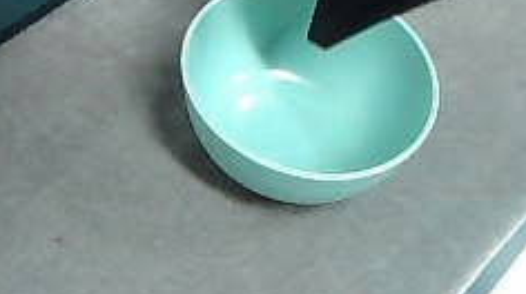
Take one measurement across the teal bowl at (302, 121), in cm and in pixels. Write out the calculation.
Real span ≈ 11.8 cm
Edge pixels: (186, 39), (418, 148)
Span in pixels = √((418 − 186)² + (148 − 39)²) = 256 px
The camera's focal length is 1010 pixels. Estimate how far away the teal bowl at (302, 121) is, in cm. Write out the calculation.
Distance from the camera = focal length × real span ÷ span in pixels = 1010 × 11.8 ÷ 256 = 46.6 cm
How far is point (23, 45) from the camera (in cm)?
51.8
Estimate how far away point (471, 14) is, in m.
0.575
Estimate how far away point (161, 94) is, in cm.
51.1
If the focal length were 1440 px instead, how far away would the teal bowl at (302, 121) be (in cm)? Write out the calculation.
Distance from the camera = focal length × real span ÷ span in pixels = 1440 × 11.8 ÷ 256 = 66.4 cm
